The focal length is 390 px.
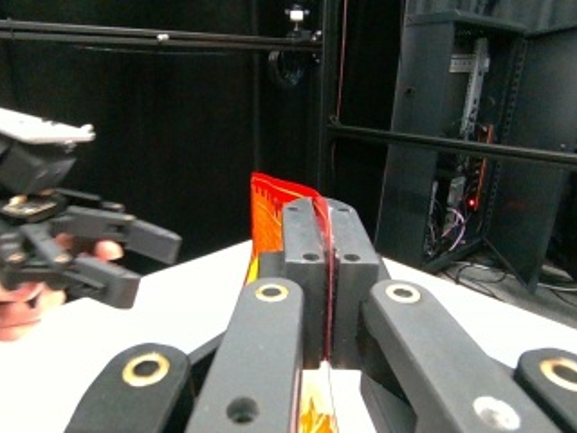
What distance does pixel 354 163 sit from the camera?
1.594 m

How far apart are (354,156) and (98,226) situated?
1379 mm

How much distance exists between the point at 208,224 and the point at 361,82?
798 millimetres

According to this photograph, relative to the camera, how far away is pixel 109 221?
296 mm

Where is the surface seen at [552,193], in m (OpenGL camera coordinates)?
(0.982, 0.084, -1.468)

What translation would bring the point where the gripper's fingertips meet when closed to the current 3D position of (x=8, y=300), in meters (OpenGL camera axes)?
(-0.186, -0.047, -0.132)

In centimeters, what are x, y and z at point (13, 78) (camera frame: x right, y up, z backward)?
(-72.1, 36.2, -100.4)

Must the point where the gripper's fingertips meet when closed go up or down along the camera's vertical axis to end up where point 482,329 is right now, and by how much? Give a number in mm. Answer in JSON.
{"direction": "down", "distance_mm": 128}

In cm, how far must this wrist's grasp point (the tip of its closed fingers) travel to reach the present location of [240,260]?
54.5

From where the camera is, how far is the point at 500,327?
1.551 ft

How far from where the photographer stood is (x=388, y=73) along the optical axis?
55.80 inches

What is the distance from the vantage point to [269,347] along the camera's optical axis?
0.058 metres

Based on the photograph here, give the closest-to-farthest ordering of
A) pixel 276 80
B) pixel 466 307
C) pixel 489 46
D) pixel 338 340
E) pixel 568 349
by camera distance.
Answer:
1. pixel 338 340
2. pixel 568 349
3. pixel 466 307
4. pixel 276 80
5. pixel 489 46

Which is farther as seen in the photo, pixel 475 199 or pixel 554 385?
pixel 475 199

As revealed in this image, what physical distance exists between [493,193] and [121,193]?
5.590 ft

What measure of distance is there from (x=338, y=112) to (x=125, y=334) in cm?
129.3

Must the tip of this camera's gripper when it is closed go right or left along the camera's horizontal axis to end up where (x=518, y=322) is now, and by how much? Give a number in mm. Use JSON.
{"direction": "right", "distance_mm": 275}

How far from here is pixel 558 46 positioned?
4.826 ft

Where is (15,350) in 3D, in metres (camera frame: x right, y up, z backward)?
(-0.312, -0.154, -0.438)

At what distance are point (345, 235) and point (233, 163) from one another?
146.1cm

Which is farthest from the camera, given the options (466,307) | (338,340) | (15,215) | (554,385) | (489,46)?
(489,46)

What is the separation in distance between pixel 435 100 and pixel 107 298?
61.22 inches

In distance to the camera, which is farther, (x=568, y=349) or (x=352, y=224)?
(x=568, y=349)

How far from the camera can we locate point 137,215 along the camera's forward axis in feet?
4.329

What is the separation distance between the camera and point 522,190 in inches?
66.63

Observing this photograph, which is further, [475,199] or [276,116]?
[475,199]

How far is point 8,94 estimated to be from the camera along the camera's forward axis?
3.294 ft
